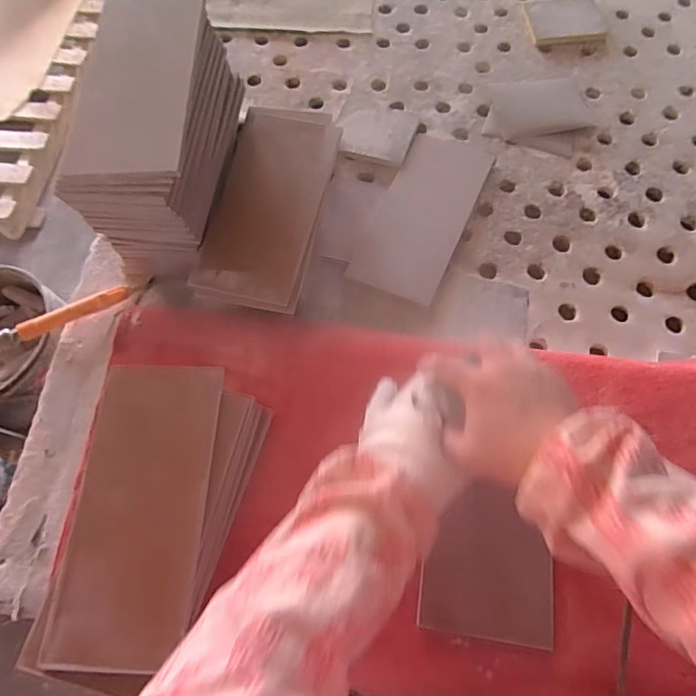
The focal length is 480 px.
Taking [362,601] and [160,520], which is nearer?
[362,601]

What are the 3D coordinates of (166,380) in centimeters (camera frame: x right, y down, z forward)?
(-19.0, 3.4, 50.3)

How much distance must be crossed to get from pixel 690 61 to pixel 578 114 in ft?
0.743

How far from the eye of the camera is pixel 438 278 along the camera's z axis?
0.652 m

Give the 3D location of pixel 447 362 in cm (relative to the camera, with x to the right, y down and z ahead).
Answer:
(8.4, 1.2, 40.5)

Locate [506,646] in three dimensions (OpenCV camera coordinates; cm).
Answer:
(14.7, 27.6, 44.6)

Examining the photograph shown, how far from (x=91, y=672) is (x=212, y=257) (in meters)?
0.430

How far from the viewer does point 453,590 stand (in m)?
0.458

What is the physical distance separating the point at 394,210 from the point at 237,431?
395 millimetres

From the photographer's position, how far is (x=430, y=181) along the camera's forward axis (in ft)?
2.335

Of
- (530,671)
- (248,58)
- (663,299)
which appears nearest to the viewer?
(530,671)

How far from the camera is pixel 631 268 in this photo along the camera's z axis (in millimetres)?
654

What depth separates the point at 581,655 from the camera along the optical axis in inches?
17.04

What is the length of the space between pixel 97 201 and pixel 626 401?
2.028 ft

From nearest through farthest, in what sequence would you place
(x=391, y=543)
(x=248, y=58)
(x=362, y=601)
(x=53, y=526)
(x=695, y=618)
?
(x=695, y=618)
(x=362, y=601)
(x=391, y=543)
(x=53, y=526)
(x=248, y=58)

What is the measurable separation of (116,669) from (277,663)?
0.242m

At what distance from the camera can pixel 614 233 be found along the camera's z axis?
0.671 meters

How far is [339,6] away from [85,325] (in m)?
0.711

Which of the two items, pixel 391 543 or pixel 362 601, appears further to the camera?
pixel 391 543

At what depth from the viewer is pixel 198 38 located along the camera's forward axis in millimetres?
558

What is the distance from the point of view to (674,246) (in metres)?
0.660

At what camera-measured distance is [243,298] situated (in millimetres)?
573

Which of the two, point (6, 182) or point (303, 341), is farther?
point (6, 182)
